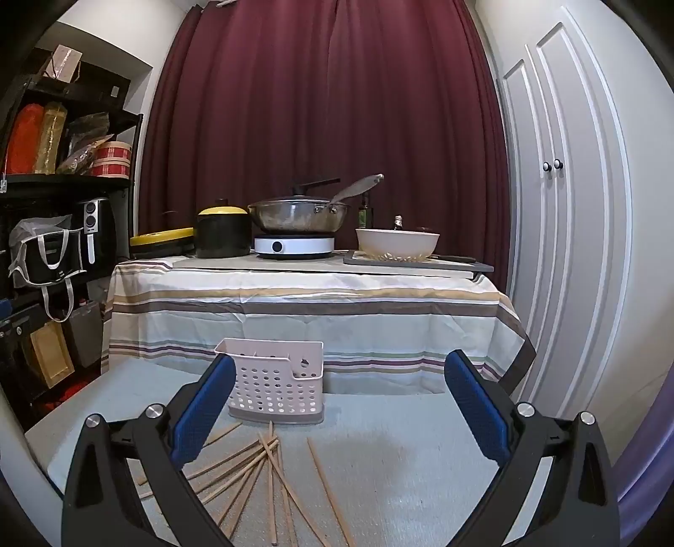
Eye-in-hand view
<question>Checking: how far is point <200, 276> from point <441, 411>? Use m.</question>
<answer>0.695</answer>
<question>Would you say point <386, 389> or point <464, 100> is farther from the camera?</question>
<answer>point <464, 100></answer>
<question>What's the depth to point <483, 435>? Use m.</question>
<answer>0.071</answer>
